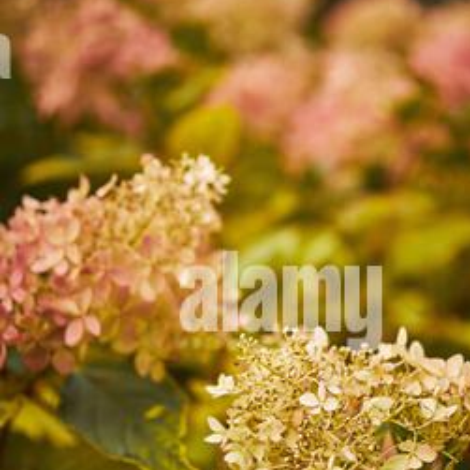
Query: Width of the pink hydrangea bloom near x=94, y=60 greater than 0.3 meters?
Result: no
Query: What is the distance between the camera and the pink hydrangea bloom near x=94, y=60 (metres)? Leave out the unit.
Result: 1.65
